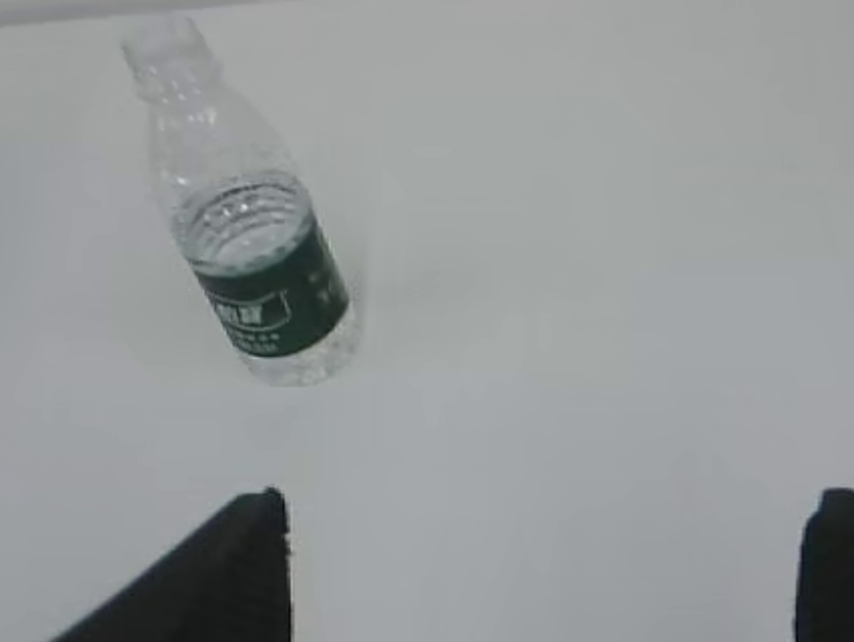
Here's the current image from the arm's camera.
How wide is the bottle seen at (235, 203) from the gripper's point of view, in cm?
5.4
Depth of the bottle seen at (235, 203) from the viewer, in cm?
39.2
